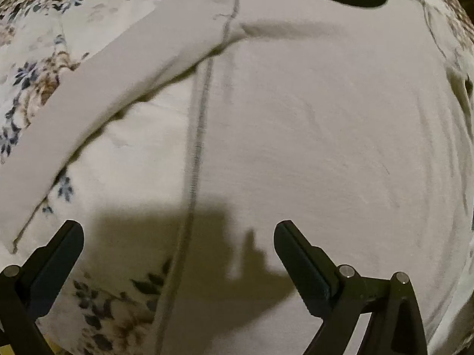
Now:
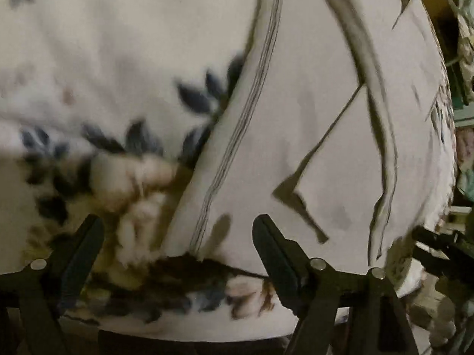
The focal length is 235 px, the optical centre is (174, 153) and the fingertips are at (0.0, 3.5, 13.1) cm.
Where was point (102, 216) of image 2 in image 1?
[119, 329]
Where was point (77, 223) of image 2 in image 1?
[106, 330]
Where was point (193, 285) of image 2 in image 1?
out of view
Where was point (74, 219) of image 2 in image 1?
[104, 328]
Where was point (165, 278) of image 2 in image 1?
out of view
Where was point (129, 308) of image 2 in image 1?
out of view
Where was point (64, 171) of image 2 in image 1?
[97, 305]
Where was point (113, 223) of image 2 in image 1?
[124, 333]
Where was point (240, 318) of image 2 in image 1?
out of view
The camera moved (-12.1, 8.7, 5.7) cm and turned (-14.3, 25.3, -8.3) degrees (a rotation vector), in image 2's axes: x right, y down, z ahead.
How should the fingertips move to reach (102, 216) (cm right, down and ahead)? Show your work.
Same point in image 1: (119, 329)
Lens distortion: too large to triangulate
Depth by eye: about 11.5 cm
Right of the camera: about -3.7 cm
Down from the camera: about 3.3 cm
From the fingertips = (right, down, depth) - fingertips = (-3.7, 3.3, 11.5) - (0.0, 3.5, 13.1) = (-3.7, -0.2, -1.6) cm
Between the fingers? maybe
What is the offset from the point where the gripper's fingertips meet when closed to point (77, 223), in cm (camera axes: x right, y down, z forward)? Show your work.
Same point in image 1: (106, 330)
Lens distortion: too large to triangulate
Depth by eye: about 11.3 cm
Right of the camera: about -5.1 cm
Down from the camera: about 3.7 cm
From the fingertips = (right, down, depth) - fingertips = (-5.1, 3.7, 11.3) - (0.0, 3.5, 13.1) = (-5.1, 0.2, -1.8) cm
Between the fingers? no
